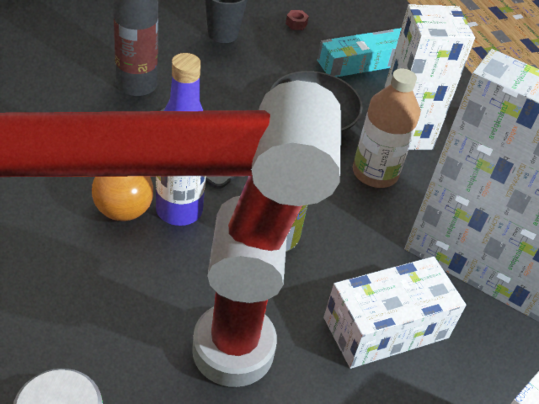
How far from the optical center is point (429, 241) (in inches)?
37.45

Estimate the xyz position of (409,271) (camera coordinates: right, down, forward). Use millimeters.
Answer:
(158, 78, 872)

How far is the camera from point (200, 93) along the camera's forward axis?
3.749ft

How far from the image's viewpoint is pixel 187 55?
2.710ft

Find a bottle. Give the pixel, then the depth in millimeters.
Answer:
(387,131), 980 millimeters

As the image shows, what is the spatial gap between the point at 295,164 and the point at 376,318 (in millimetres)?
297

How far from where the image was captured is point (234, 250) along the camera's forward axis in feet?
2.22

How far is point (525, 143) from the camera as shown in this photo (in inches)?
31.20

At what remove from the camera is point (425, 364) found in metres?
0.87

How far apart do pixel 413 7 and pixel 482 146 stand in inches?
10.54

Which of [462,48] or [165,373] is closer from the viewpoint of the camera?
[165,373]

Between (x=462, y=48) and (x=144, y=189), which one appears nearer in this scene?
(x=144, y=189)

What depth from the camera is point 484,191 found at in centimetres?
85.8

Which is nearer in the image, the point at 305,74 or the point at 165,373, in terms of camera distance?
the point at 165,373

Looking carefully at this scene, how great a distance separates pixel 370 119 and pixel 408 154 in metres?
0.14

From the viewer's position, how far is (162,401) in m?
0.80

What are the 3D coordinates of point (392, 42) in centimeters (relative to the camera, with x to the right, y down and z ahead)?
(19.3, -25.1, 122.0)

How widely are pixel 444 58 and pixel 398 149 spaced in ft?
0.43
